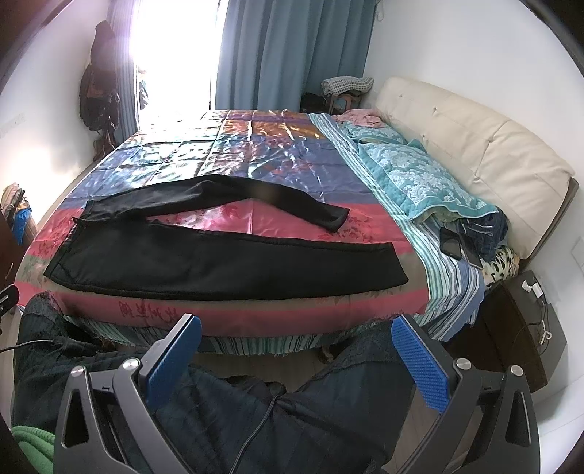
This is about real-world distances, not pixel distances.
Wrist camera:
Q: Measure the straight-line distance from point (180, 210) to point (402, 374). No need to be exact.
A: About 626 mm
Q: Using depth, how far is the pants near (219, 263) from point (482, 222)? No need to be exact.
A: About 912 mm
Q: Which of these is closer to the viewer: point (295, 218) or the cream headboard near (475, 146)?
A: Point (295, 218)
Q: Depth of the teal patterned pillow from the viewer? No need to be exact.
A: About 692 mm
